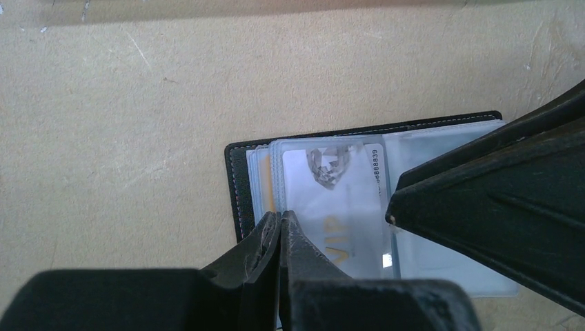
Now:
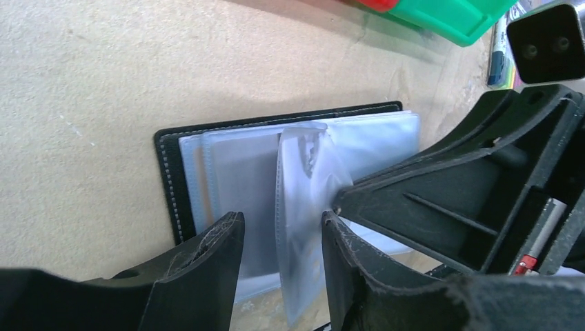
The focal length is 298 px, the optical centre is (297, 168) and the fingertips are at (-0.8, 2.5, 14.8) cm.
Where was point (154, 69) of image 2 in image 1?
[226, 93]
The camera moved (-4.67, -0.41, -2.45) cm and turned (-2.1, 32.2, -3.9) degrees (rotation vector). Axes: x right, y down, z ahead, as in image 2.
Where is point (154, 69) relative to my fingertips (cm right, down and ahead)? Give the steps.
Match in image 1: (226, 93)
Lens distortion: small
Corrected for the turn = (226, 93) rotated by (2.1, -32.2, 3.9) degrees = (-1, 36)
Parallax in x = -1 − 154 = -155 px
Pixels from centre = -1 − 297 = -298 px
Depth = (focal length × move right − pixels from centre × move ahead) / parallax = (298 × (-4.67) − (-298) × (-2.45)) / (-155) = (-1391.66 − 730.1) / (-155) = -2121.76 / (-155) = 13.7 cm
Right of the camera = (x − centre x) × depth / focal length = (154 − 297) × 13.7 / 298 = -6.6 cm
Down from the camera = (y − centre y) × depth / focal length = (69 − 168) × 13.7 / 298 = -4.6 cm
Offset = (right, down, depth) − fingertips = (-6.6, -4.6, 13.7) − (-0.8, 2.5, 14.8) = (-5.8, -7.1, -1.1) cm
Is that point where the fingertips would close? no
